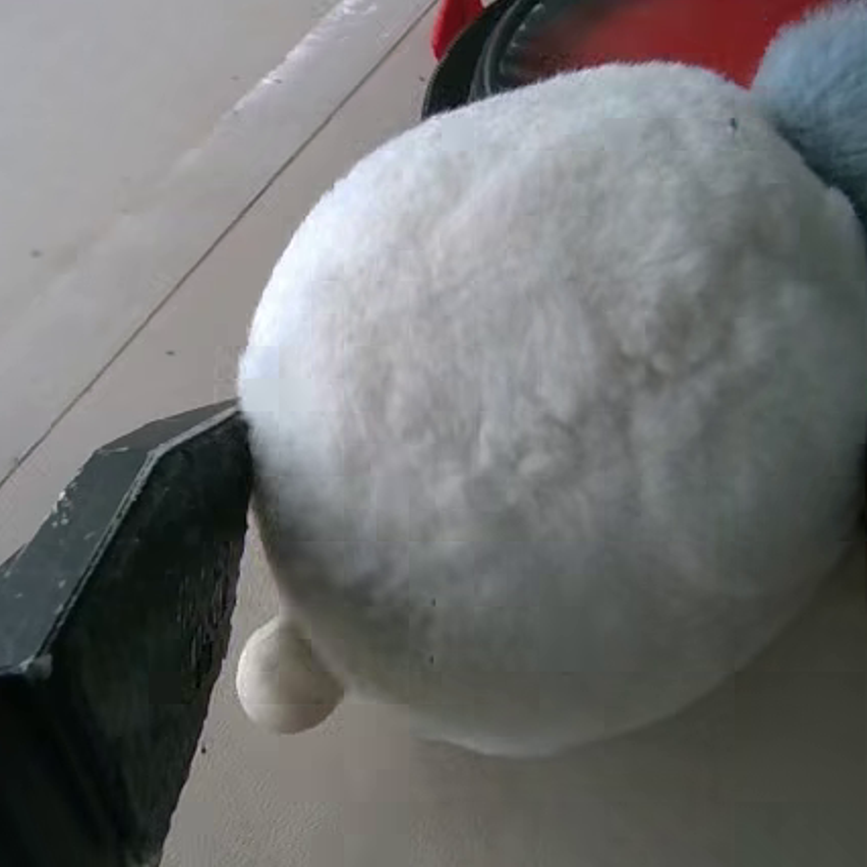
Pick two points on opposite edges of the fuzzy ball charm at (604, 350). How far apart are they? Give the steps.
Real span ≈ 6.7 cm
Opposite edges: (536, 84), (694, 699)
Apparent span = √((694 − 536)² + (699 − 84)²) = 635 px
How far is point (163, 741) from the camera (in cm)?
7.0
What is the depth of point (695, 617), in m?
0.08
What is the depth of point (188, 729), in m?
0.08
